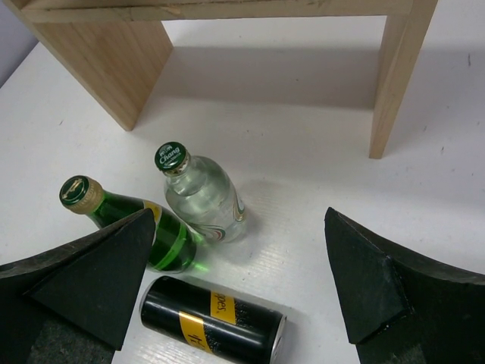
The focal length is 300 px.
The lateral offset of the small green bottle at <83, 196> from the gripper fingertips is 0.12 metres left.
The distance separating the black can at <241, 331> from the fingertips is 0.17 metres.
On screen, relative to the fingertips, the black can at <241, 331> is lower.
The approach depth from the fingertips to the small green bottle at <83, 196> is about 0.05 metres.
